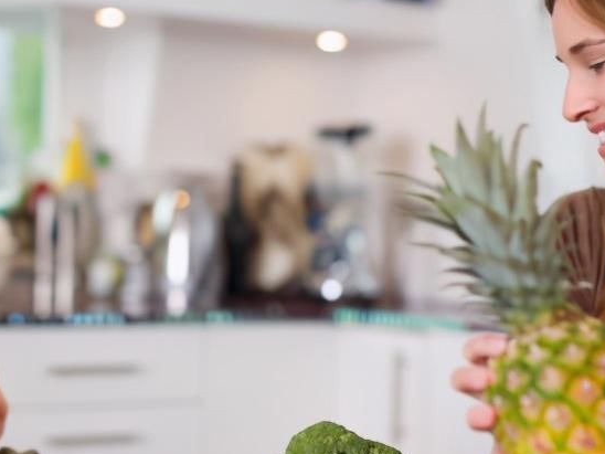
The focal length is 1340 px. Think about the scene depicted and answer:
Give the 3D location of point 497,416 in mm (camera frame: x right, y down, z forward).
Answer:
(152, 148, 1035)

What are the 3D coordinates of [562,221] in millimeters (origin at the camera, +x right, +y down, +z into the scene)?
(223, -5, 1142)

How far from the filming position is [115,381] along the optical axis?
11.6ft

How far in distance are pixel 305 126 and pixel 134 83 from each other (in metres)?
0.64

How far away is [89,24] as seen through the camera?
414 centimetres

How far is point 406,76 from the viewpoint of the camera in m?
4.41

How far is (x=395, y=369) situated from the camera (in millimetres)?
3564

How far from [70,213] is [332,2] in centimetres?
103

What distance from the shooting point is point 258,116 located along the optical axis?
14.7 ft

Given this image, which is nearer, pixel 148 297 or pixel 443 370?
pixel 443 370

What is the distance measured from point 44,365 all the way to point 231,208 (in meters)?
1.02

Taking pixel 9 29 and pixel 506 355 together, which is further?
pixel 9 29

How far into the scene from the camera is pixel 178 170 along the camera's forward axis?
14.1ft

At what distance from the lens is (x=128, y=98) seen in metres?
4.24

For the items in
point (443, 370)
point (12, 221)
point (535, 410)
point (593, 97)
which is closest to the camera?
point (535, 410)

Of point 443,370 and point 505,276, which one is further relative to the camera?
point 443,370

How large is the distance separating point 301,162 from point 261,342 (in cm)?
81

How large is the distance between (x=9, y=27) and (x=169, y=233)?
854mm

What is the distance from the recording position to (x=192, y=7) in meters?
3.96

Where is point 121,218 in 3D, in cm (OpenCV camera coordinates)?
(-55, -3, 410)

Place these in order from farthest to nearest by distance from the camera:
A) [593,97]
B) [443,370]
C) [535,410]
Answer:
[443,370]
[593,97]
[535,410]

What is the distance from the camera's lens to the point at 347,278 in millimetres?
4171

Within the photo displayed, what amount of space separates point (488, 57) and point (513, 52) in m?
0.13
